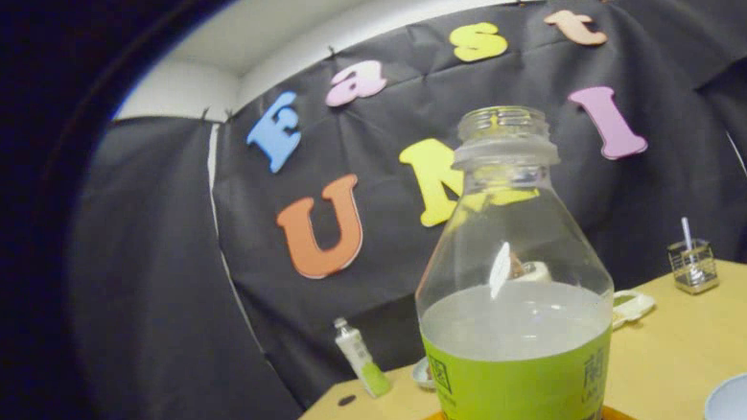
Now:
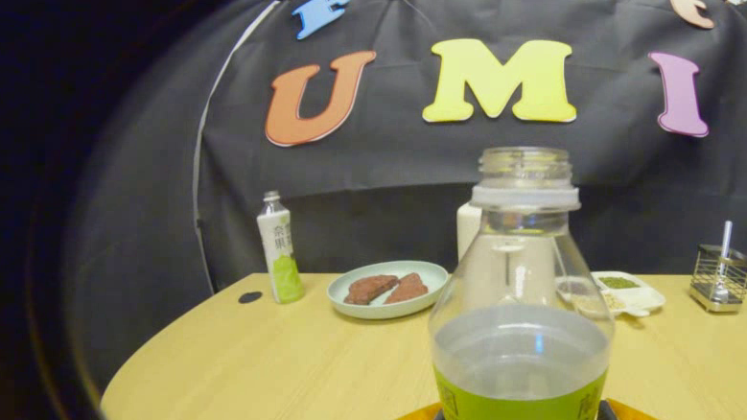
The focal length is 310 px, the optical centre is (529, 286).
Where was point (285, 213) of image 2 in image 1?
[356, 332]
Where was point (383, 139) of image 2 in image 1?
[401, 249]
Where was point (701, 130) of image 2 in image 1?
[641, 145]
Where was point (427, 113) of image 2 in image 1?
[424, 220]
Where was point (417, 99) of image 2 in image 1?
[410, 209]
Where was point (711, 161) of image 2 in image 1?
[663, 165]
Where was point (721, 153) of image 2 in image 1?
[667, 155]
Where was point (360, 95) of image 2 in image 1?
[362, 218]
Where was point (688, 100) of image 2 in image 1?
[618, 122]
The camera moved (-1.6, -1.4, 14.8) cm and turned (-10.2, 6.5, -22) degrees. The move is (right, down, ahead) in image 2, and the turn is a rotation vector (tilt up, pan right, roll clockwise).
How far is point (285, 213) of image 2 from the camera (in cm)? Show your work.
In image 1: (356, 332)
Lens distortion: too large to triangulate
Estimated depth ≈ 37.4 cm
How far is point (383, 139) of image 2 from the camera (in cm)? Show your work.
In image 1: (401, 249)
Lens distortion: too large to triangulate
Estimated depth ≈ 50.6 cm
